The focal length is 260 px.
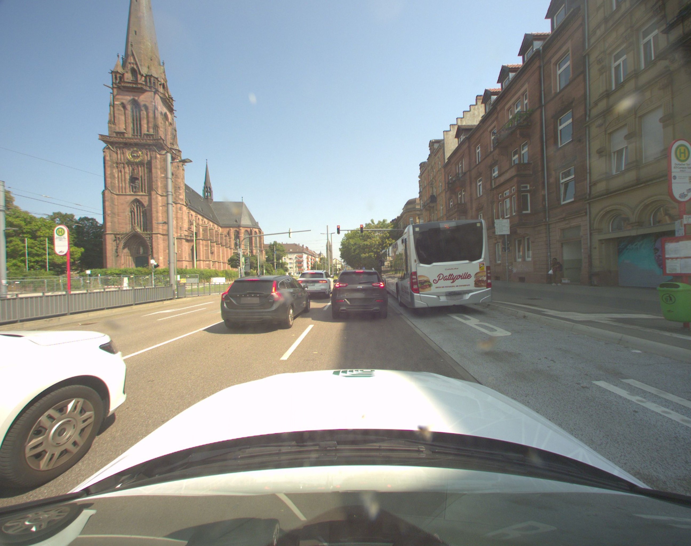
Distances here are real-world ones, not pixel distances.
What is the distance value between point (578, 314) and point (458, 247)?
341 cm

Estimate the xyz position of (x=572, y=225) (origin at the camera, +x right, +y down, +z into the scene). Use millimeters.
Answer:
(13542, -2775, 15763)

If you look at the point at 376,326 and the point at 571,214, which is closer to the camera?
the point at 376,326

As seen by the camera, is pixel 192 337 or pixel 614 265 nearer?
pixel 192 337

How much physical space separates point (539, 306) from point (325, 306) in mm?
7829

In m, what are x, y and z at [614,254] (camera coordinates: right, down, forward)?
(14.15, -0.89, 13.86)

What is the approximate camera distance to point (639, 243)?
12828 millimetres

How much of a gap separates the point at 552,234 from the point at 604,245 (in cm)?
348

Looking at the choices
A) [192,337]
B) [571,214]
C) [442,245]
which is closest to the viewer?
[192,337]

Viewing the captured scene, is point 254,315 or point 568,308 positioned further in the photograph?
point 568,308

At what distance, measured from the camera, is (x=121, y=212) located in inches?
2284

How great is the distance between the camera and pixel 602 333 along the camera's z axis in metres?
4.98

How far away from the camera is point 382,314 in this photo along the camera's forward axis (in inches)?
335

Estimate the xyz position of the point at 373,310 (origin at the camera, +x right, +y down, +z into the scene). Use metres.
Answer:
(0.72, 1.20, 7.95)

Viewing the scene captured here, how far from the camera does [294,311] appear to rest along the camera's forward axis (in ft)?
25.7

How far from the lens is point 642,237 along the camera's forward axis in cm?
1268

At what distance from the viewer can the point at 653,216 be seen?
14.2 metres

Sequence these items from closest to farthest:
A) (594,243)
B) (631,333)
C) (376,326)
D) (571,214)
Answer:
(631,333)
(376,326)
(594,243)
(571,214)

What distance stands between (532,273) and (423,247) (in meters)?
15.5

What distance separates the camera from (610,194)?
13131 millimetres

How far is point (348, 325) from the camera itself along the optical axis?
774 cm

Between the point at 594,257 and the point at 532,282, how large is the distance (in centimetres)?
483

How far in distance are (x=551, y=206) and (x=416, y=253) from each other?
15.1m
